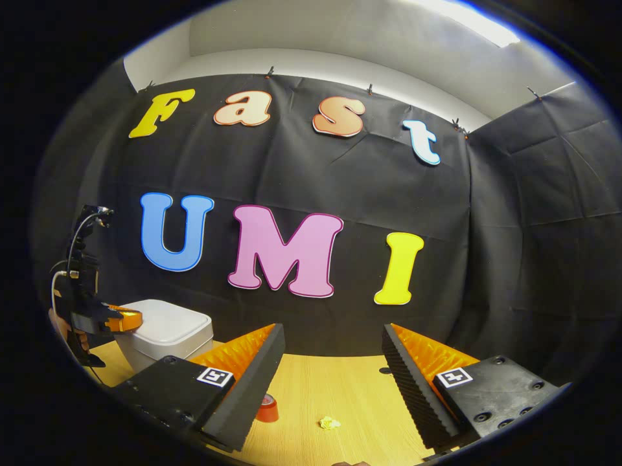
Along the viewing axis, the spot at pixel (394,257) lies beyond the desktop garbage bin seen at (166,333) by 39.5 cm.
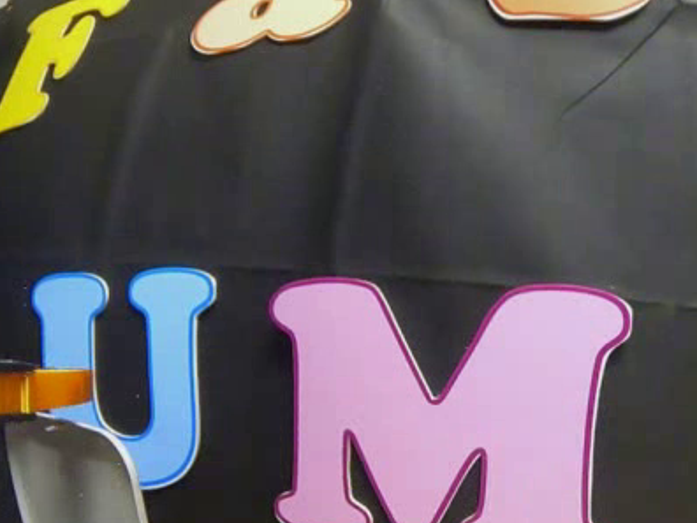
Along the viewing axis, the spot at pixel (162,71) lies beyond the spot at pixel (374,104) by 14.0 cm.
